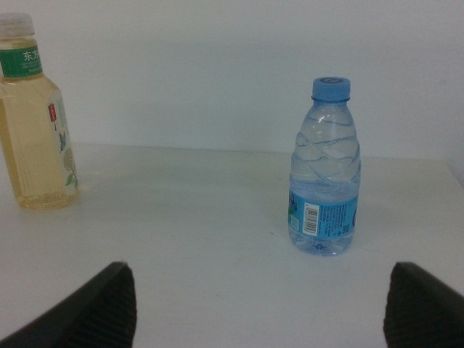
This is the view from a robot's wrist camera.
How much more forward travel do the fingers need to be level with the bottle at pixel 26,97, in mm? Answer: Projected onto the approach axis, the distance from the fingertips to the bottle at pixel 26,97 comes to 344 millimetres.
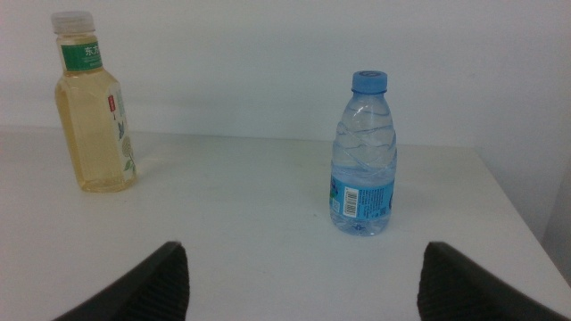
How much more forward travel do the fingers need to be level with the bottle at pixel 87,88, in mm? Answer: Projected onto the approach axis, the distance from the fingertips to the bottle at pixel 87,88 comes to 344 millimetres.
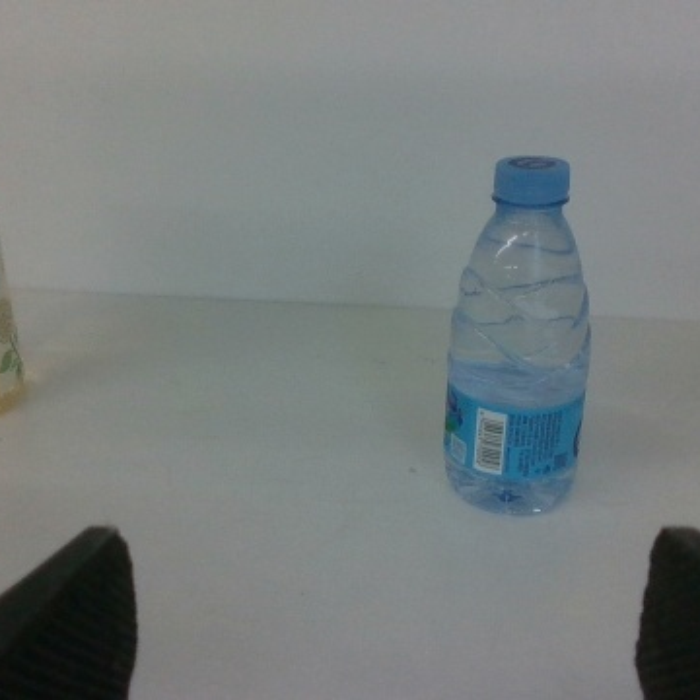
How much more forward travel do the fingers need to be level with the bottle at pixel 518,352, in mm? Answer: Projected onto the approach axis, the distance from the fingertips to the bottle at pixel 518,352 comes to 261 millimetres.
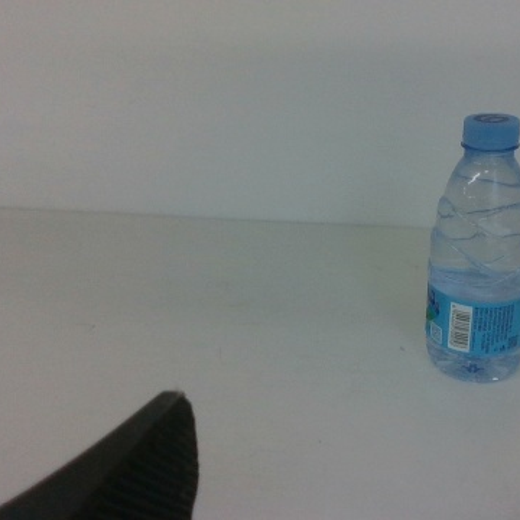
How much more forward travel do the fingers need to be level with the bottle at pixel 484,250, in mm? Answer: Projected onto the approach axis, the distance from the fingertips to the bottle at pixel 484,250 comes to 260 millimetres.
